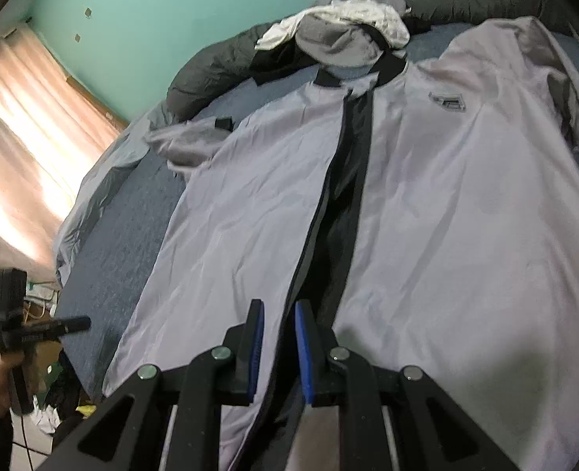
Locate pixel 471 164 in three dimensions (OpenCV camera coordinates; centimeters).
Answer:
(15.9, -6.4, 16.0)

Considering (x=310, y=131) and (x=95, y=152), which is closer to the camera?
(x=310, y=131)

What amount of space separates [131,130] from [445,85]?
1.624 metres

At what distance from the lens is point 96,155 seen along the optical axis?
1311mm

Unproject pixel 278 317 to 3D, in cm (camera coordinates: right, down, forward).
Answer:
(-0.8, 5.8, 16.4)

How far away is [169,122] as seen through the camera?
3.655 feet

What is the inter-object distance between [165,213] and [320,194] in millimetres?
338

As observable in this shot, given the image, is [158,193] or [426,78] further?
[158,193]

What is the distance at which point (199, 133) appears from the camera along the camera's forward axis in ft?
1.279

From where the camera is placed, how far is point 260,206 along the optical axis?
25.7 cm

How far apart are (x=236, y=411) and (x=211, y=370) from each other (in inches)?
3.95

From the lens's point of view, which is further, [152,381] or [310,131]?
[310,131]

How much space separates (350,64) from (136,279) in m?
0.634

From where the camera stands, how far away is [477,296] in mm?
110

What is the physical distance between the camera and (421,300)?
0.436 ft

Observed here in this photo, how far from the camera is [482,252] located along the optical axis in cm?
12.4

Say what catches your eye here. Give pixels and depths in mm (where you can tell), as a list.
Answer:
- curtain (16,140)
- blue bed (121,227): 541 mm
- light grey jacket (456,211): 153 mm
- dark rolled duvet (216,73): 757 mm

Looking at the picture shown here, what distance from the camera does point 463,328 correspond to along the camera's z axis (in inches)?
4.09
